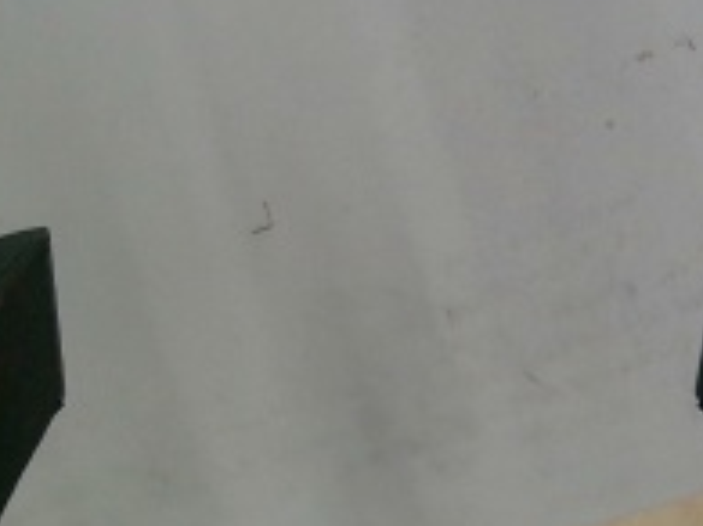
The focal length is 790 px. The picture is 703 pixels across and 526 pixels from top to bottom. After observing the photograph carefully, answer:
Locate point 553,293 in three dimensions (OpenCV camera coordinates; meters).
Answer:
(0.053, 0.008, 0.212)

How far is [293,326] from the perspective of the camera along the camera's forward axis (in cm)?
20.8

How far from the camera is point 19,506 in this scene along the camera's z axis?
0.688 feet

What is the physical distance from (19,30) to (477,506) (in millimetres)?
175

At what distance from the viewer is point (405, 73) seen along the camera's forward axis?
0.202 meters

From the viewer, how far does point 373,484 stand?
0.215m

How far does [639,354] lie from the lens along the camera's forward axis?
215 mm

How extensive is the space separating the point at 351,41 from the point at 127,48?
0.058 meters

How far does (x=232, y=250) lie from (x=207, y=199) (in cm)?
1.5

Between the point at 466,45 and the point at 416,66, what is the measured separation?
14 millimetres

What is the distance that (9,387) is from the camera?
0.081 metres

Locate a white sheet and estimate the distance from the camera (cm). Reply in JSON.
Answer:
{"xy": [445, 23], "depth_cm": 20.1}

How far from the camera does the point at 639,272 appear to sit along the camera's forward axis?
0.697ft

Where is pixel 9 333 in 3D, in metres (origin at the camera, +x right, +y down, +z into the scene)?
(-0.036, 0.007, 0.081)

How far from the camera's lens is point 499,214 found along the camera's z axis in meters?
0.208
